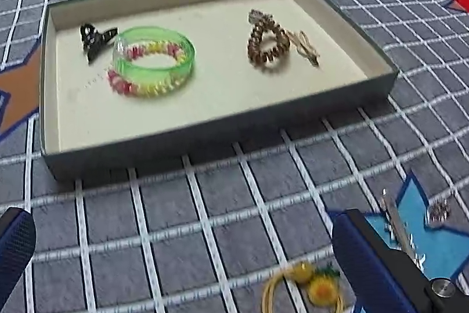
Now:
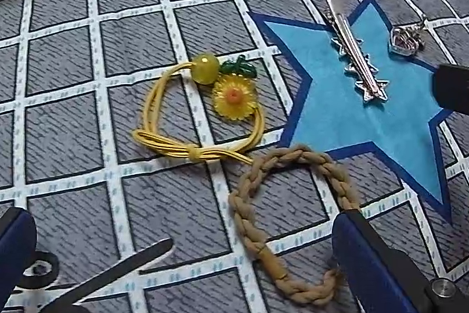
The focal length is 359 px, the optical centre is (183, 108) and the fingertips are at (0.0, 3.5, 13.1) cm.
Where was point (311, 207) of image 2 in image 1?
out of view
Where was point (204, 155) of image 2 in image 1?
out of view
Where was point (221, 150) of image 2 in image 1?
out of view
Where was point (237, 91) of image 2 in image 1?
[325, 287]
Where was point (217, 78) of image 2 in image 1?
[311, 278]
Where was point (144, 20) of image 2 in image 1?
[247, 224]
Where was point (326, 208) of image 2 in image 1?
out of view
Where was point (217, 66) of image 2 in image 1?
[312, 270]
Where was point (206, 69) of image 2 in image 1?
[304, 272]
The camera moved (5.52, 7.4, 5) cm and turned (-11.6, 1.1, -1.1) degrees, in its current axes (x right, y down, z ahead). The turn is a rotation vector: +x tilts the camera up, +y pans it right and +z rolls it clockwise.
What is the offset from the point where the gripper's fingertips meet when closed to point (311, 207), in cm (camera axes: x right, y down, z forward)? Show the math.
Match in image 1: out of view, so can't triangulate
Depth ≈ 12.6 cm
Right of the camera ≈ 4.8 cm
Down from the camera ≈ 3.8 cm
From the fingertips = (right, down, depth) - fingertips = (4.8, 3.8, 12.6) - (0.0, 3.5, 13.1) = (4.8, 0.3, -0.5) cm
Between the fingers? maybe
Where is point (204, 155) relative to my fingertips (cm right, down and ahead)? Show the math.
Match in image 1: out of view, so can't triangulate
Depth ≈ 13.0 cm
Right of the camera = (x - centre x) × depth / focal length = (204 - 183) × 13.0 / 359 = 0.8 cm
Down from the camera = (y - centre y) × depth / focal length = (155 - 108) × 13.0 / 359 = 1.7 cm
From the fingertips = (right, down, depth) - fingertips = (0.8, 1.7, 13.0) - (0.0, 3.5, 13.1) = (0.8, -1.8, -0.1) cm
Between the fingers? maybe
